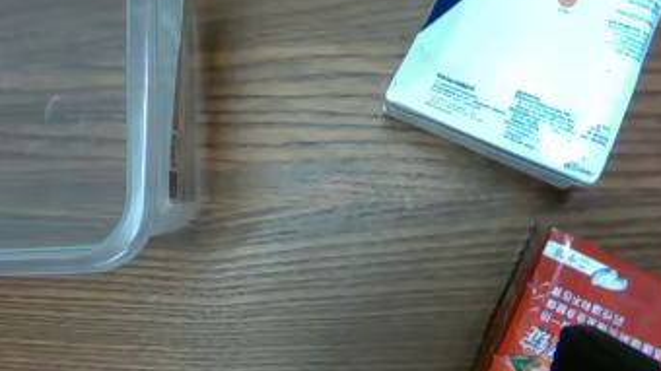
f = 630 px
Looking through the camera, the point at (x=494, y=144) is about 24 cm away.
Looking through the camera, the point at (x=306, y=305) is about 28 cm away.
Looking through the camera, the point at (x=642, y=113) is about 27 cm away.
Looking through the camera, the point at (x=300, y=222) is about 28 cm away.
